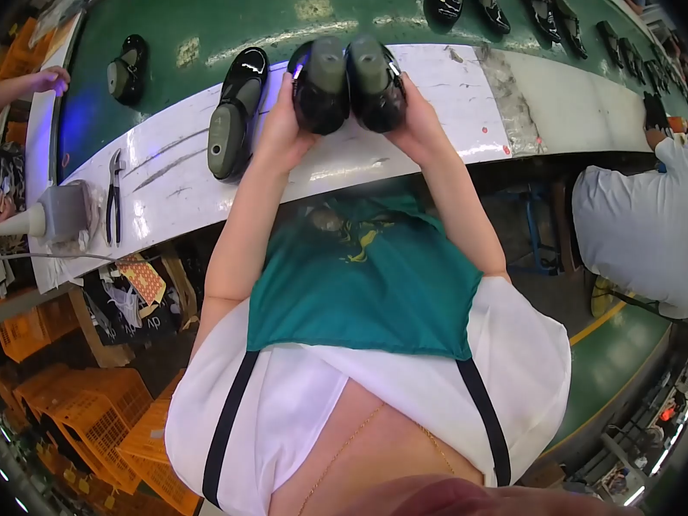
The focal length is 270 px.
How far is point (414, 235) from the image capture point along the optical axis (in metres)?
0.388

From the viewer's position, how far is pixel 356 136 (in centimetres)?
40.5

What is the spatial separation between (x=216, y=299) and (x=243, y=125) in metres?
0.246

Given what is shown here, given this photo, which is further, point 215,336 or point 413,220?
point 413,220

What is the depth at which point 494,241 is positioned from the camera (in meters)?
0.318

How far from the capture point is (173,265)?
2.079ft

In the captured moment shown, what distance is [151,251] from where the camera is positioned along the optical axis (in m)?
0.524

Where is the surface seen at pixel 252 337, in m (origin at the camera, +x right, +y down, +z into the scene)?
(-0.090, 0.079, 0.244)

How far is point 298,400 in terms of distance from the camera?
0.584 ft

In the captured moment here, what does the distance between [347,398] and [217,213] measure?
1.146 ft

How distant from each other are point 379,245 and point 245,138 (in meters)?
0.241

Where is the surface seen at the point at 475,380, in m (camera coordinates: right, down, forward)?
(0.106, 0.099, 0.178)

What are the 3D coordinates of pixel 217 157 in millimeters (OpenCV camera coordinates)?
(-163, -130, 295)

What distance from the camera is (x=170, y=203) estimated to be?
0.385 m

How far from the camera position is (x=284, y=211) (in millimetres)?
458

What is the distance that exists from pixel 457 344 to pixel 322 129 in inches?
10.34

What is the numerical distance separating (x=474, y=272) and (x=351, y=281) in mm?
149

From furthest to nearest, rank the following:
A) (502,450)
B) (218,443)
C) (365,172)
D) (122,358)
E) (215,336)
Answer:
(122,358) > (365,172) > (215,336) > (218,443) > (502,450)

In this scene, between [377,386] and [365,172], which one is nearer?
[377,386]

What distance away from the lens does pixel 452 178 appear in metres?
0.302

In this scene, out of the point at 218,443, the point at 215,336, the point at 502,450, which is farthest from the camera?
the point at 215,336

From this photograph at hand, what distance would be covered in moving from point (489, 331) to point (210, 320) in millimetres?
328

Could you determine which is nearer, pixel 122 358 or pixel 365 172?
pixel 365 172
